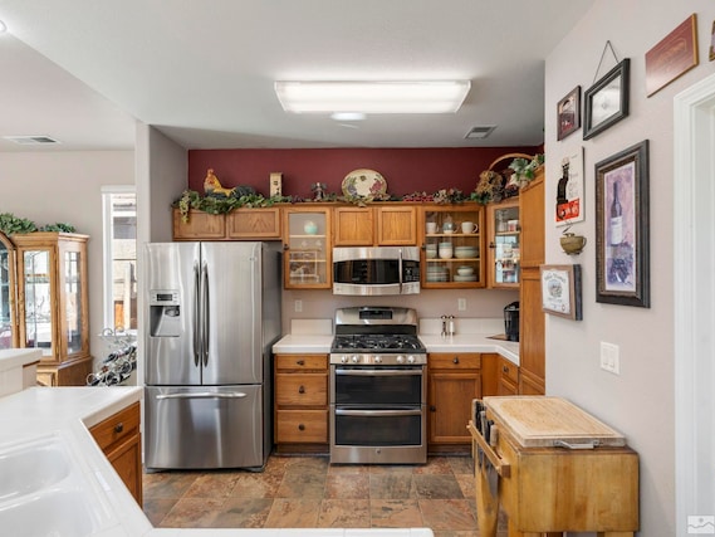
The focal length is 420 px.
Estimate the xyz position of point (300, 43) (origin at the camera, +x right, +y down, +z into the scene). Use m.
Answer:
(-0.28, -1.11, 2.10)

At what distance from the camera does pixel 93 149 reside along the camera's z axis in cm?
416

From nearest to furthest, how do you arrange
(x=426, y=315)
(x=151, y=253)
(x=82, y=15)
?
1. (x=82, y=15)
2. (x=151, y=253)
3. (x=426, y=315)

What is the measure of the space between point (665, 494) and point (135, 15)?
2729mm

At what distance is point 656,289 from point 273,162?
3310 millimetres

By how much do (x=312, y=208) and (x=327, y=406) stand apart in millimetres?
1661

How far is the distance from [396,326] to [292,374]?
3.35 ft

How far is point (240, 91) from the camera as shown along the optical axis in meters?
2.65

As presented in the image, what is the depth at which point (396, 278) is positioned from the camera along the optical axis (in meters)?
3.56

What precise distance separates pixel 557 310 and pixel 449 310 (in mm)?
1935

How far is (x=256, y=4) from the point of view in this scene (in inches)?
70.4

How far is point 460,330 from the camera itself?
392 cm

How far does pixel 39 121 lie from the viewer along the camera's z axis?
336 cm

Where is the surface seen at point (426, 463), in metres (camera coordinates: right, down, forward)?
(0.53, 1.49, 3.23)

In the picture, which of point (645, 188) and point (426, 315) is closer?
point (645, 188)

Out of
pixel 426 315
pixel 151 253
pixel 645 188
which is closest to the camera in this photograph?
pixel 645 188

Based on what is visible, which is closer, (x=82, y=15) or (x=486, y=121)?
(x=82, y=15)

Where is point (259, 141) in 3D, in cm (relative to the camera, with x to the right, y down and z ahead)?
(-86, -111, 371)

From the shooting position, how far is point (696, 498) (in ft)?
4.05

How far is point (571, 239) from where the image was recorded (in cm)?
184

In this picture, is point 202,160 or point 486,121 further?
point 202,160

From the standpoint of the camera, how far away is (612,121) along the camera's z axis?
160cm

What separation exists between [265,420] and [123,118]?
8.51 ft
